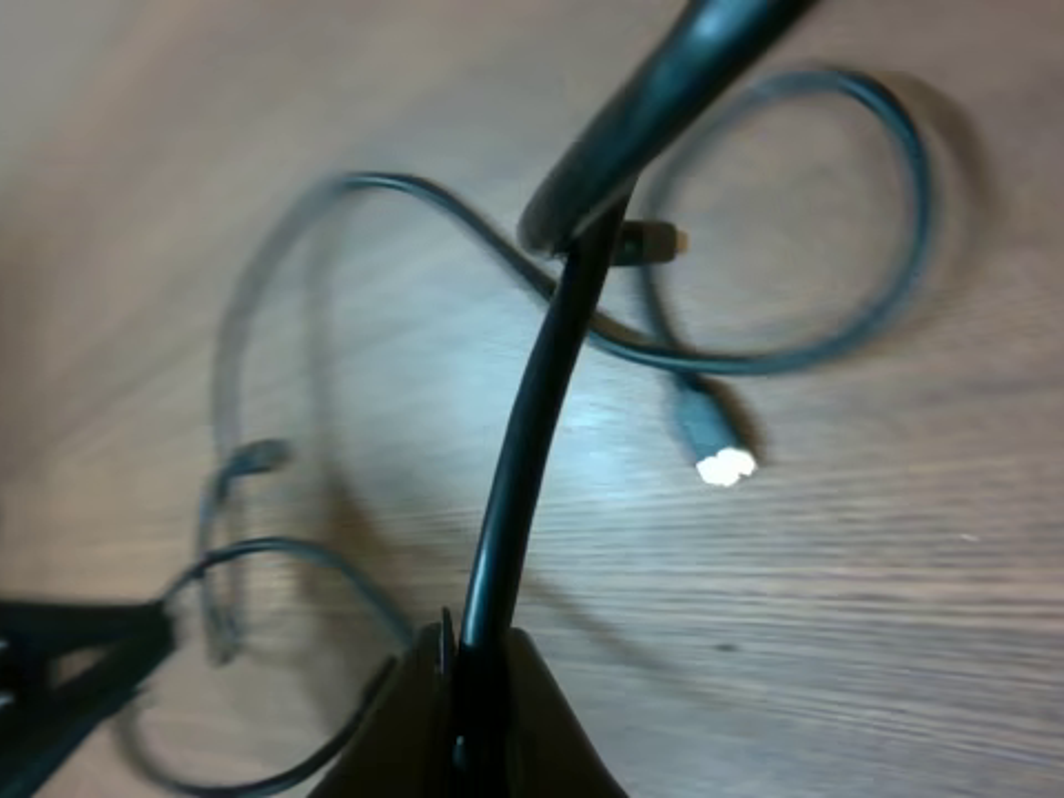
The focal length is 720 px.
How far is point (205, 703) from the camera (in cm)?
41.5
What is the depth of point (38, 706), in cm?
24.7
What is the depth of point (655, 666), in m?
0.222
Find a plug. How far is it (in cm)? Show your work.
Location: (708, 428)
Endpoints: (682, 377), (735, 482)
Size in pixels = sqrt((735 - 682)**2 + (482 - 377)**2) = 118 px
Physical size ~ 3.4 cm
Depth = focal length * physical size / size in pixels = 720 * 3.4 / 118 = 20.7 cm
